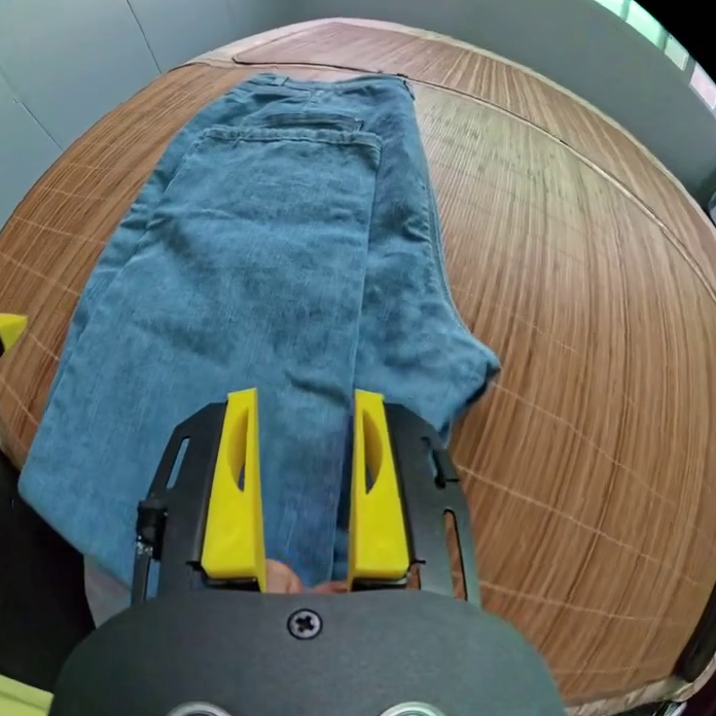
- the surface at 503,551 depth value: 18.0 cm.
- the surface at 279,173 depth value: 26.8 cm.
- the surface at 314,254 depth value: 23.7 cm.
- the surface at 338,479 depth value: 17.8 cm.
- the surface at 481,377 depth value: 18.7 cm.
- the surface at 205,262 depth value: 22.7 cm.
